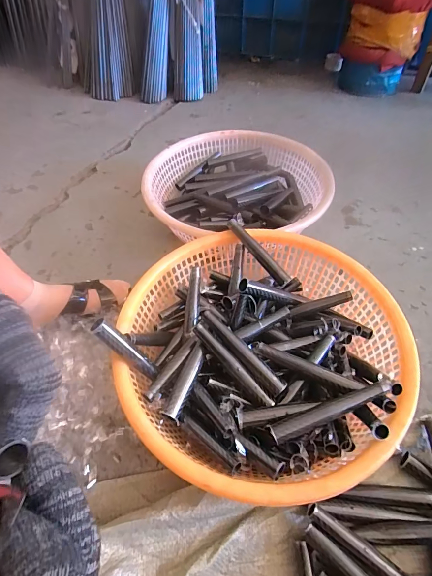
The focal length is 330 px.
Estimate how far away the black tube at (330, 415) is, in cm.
40.7
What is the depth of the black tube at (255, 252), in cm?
57.2
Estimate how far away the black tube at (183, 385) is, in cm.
44.9
